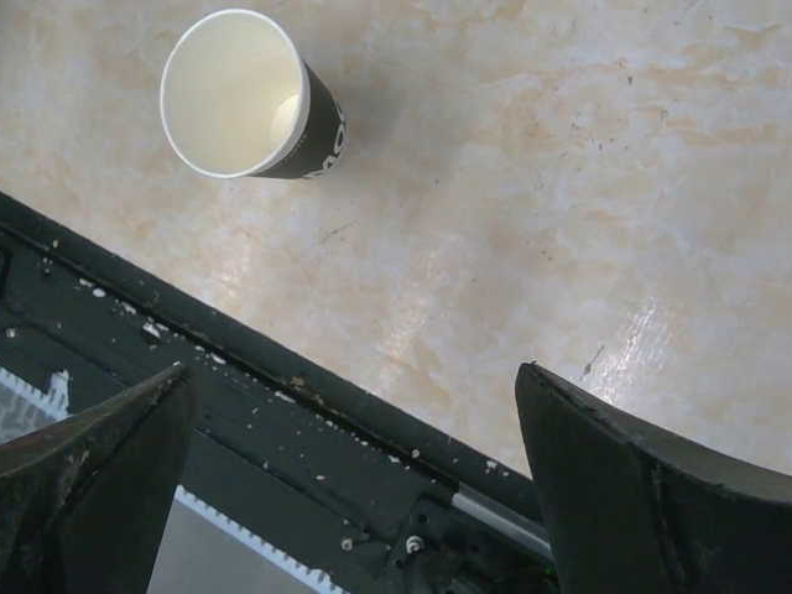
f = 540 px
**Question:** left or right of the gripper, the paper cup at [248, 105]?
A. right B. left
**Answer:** B.

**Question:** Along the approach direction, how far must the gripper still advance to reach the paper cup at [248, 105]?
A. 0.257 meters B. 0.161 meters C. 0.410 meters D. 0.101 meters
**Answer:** A.

